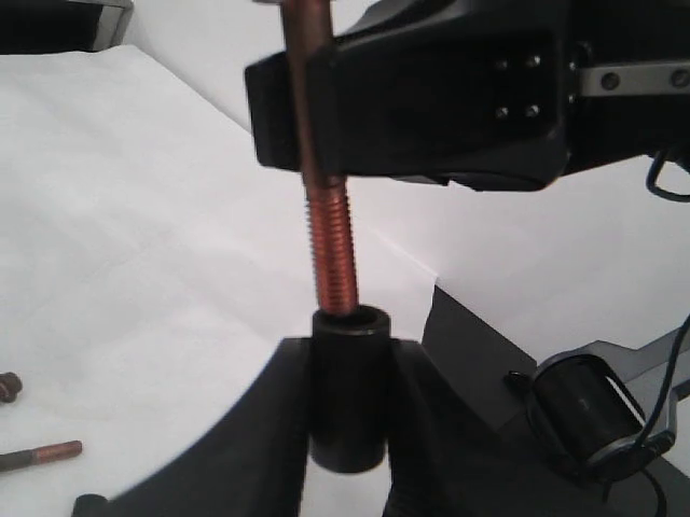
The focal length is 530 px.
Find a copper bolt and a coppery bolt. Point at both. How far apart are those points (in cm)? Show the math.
Copper bolt: pixel (307, 26), depth ~ 9.7 cm
Coppery bolt: pixel (11, 382), depth ~ 32.0 cm
Gap in the image plane ~ 23.0 cm
Depth gap = 32.0 - 9.7 = 22.3 cm
Distance = sqrt(gap in the image plane**2 + depth gap**2) = sqrt(23.0**2 + 22.3**2) = 32.0 cm
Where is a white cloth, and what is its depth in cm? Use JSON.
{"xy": [156, 264], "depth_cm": 47.5}
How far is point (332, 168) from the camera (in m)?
0.104
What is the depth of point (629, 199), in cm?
63.9
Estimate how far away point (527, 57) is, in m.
0.116
